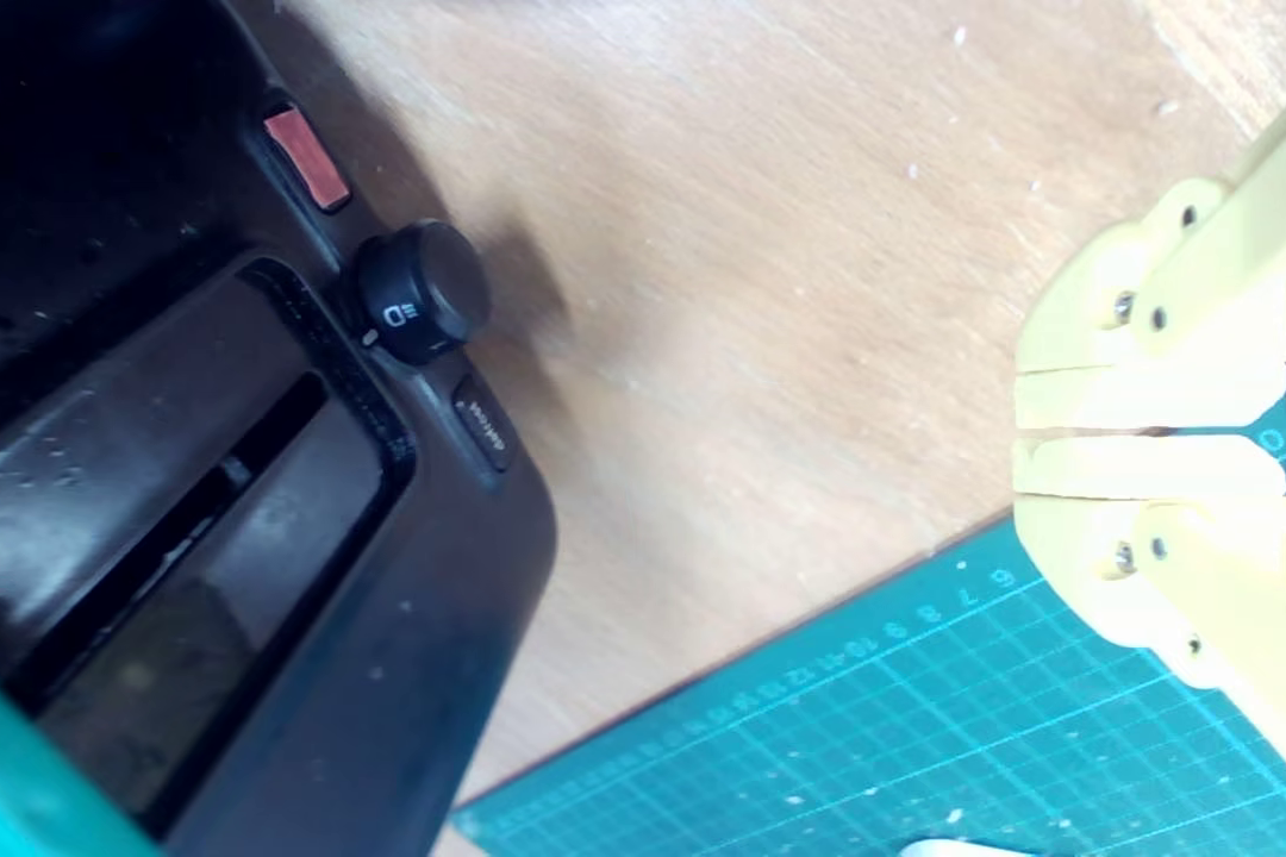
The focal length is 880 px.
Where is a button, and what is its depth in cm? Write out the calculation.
Location: (478, 408)
Edges: (460, 384), (512, 460)
Span in the image = √((512 - 460)² + (460 - 384)²) = 92 px
Real span ≈ 2.9 cm
Distance = focal length × real span / span in the image = 880 × 2.9 / 92 = 27.7 cm
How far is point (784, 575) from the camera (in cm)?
33.1
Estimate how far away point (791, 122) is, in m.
0.242
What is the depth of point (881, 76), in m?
0.229
